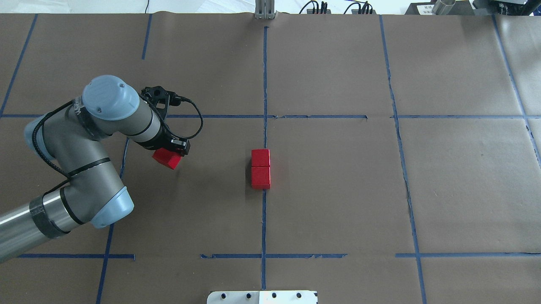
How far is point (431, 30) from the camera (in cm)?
102.5
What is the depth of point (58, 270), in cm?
73.8
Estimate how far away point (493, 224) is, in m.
0.790
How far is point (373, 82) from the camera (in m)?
0.943
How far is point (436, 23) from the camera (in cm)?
102.8
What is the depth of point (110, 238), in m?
0.767
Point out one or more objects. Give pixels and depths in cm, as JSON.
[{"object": "aluminium frame post", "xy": [263, 9], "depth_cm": 99.2}]
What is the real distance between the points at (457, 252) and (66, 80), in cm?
124.4
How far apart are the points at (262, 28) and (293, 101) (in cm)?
30.0
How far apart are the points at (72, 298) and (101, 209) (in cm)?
37.7
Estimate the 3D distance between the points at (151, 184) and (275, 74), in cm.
50.4
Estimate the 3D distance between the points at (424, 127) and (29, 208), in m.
0.963
